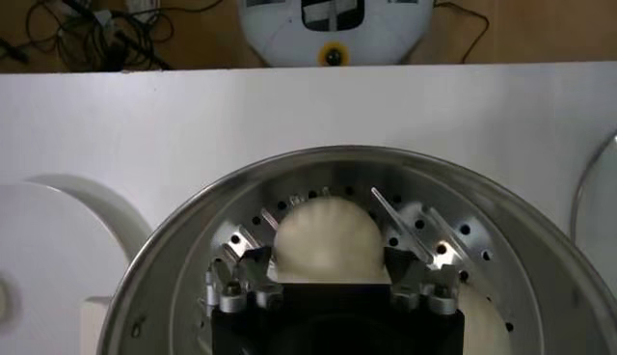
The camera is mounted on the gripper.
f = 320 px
<question>Between the point at <479, 113> and the point at <75, 189>, how far is it? [m]</question>
<answer>0.520 meters</answer>
<question>Quick one: depth of the point at <410, 148>? [m]</question>
<answer>0.376 meters</answer>
<question>Camera distance of the point at <75, 189>? [m]</question>
<answer>0.414 meters</answer>
